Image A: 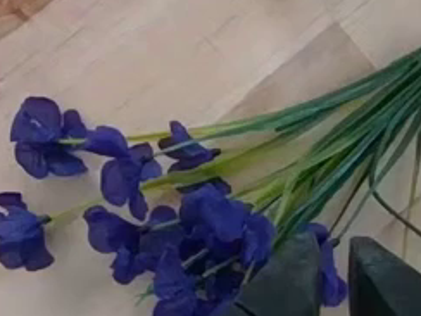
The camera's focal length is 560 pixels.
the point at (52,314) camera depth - 22 cm.
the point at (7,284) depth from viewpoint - 23 cm.
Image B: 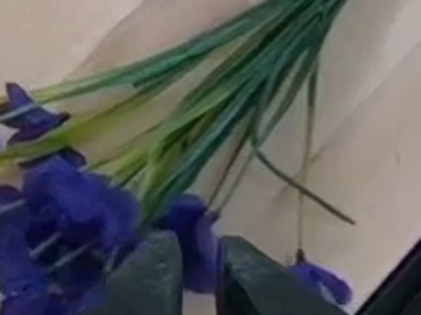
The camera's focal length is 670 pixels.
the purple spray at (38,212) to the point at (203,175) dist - 7 cm.
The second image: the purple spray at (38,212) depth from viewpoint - 19 cm.
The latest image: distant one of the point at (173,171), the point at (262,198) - The point at (262,198).
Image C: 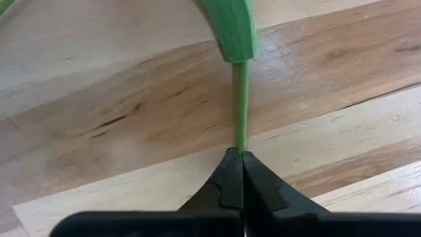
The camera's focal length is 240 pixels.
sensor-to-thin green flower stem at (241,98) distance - 8 cm.
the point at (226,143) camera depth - 8 cm.
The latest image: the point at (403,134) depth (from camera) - 9 cm.
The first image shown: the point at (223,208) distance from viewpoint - 18 cm.
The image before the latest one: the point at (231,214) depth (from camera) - 24 cm.
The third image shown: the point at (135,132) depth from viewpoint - 8 cm.
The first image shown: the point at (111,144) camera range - 19 cm.
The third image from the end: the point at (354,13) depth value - 24 cm.
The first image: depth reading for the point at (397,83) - 22 cm.
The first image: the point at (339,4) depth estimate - 24 cm.
